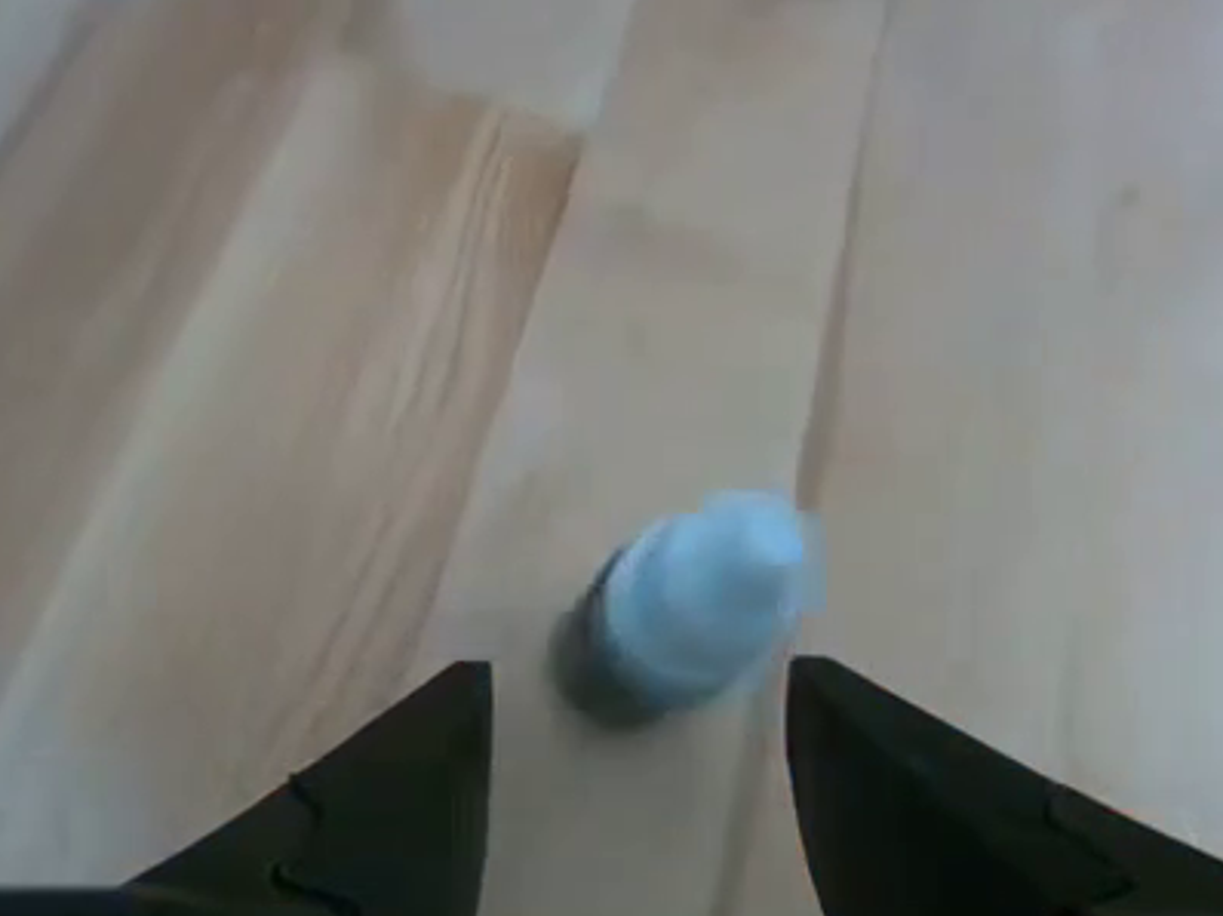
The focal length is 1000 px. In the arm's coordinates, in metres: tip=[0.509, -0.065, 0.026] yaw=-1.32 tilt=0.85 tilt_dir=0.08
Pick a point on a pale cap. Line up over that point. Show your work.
Pale cap: pixel (680, 607)
Spot straight below the gripper: (609, 753)
Error right in the image ≈ 0.003 m
Error up in the image ≈ 0.011 m
Image right, in the arm's axes = (cos(yaw), sin(yaw)) = (cos(-1.32), sin(-1.32)) = (0.248, -0.969)
Image up, in the arm's axes = (-sin(yaw), cos(yaw)) = (0.969, 0.248)
Move = error right · image right + error up · image up = 0.003 · (0.248, -0.969) + 0.011 · (0.969, 0.248) = (0.011, 0.000) m
New position = tip + move = (0.509, -0.065) + (0.011, 0.000) = (0.520, -0.065) m
Distance to move = √(0.011² + 0.000²) = 0.011 m
Lined up before moving (within 0.02 m)? 0.011 < 0.02, so yes
